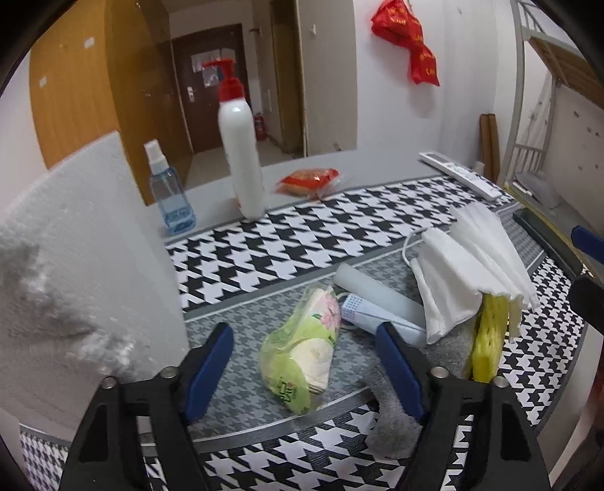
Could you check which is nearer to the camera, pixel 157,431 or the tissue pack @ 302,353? pixel 157,431
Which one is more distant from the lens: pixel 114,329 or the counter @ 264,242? the counter @ 264,242
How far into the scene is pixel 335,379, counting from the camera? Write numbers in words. one hundred forty-four millimetres
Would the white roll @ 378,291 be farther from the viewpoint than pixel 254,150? no
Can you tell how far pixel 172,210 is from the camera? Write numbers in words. two hundred sixty-two millimetres
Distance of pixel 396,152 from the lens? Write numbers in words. four hundred forty-two millimetres
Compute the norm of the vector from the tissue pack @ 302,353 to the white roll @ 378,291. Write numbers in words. eighty-one millimetres
